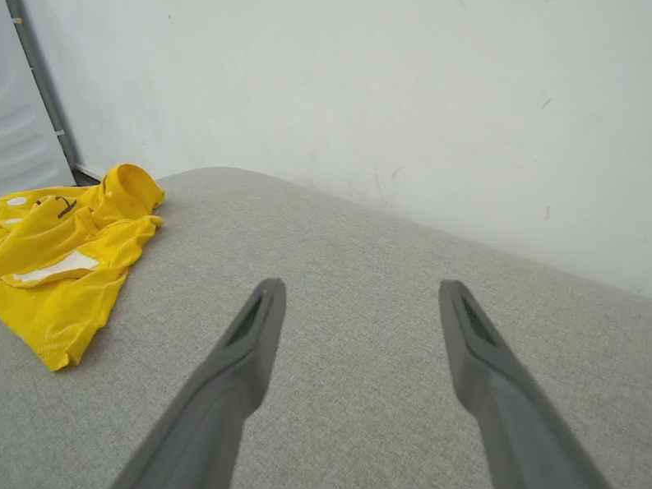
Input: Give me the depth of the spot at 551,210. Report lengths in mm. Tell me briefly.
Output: Maybe 470 mm.
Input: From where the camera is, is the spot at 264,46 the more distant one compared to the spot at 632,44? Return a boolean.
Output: true
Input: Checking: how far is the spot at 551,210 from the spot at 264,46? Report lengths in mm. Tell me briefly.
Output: Roughly 531 mm.
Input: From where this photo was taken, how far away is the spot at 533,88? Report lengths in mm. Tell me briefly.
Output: Maybe 425 mm.
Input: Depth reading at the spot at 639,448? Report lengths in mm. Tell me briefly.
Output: About 202 mm.
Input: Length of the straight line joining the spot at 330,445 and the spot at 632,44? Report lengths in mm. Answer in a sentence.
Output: That's roughly 427 mm.
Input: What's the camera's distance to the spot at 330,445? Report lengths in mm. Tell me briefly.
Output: Roughly 221 mm from the viewpoint.
